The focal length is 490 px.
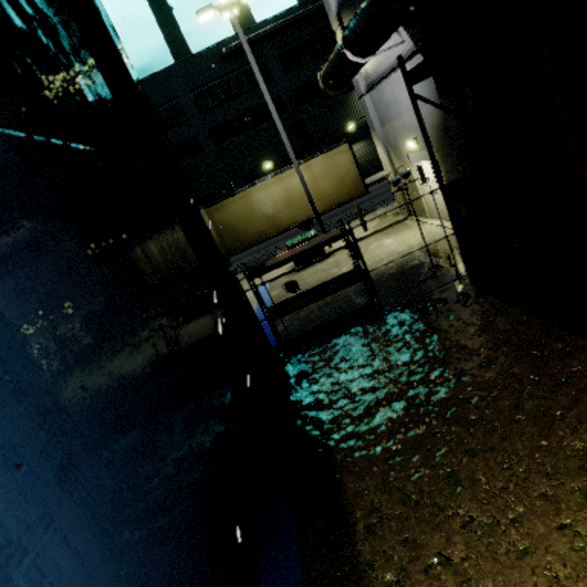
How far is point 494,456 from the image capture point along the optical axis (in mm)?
5394

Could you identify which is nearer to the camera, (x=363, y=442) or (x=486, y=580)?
(x=486, y=580)

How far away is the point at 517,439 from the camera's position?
5490 mm

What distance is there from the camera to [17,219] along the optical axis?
3.89 metres

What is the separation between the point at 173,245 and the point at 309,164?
56.0 ft

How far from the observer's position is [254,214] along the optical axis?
25.0 m

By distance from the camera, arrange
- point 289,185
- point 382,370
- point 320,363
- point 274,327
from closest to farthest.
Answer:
point 382,370 < point 320,363 < point 274,327 < point 289,185

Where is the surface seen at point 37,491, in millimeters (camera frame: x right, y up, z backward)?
(-1391, -1091, -2621)

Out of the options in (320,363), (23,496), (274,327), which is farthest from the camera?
(274,327)

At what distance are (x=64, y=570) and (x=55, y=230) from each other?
2930 mm

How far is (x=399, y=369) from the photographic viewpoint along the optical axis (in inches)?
331

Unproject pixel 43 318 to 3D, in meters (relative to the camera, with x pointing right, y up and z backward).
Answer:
(-1.77, -0.20, -3.55)

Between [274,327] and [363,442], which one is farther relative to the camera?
[274,327]

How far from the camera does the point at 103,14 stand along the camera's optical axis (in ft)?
31.4

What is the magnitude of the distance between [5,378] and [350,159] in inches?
924

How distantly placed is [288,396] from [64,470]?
6605mm

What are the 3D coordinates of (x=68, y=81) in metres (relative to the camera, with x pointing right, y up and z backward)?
(-3.07, 2.85, -7.13)

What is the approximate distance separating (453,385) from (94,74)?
7.97 m

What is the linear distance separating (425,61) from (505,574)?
7728mm

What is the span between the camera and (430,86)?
13.7 meters

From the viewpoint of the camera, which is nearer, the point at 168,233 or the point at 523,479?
the point at 523,479

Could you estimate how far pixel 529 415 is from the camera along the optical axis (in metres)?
5.80

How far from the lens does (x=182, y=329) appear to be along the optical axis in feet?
22.5
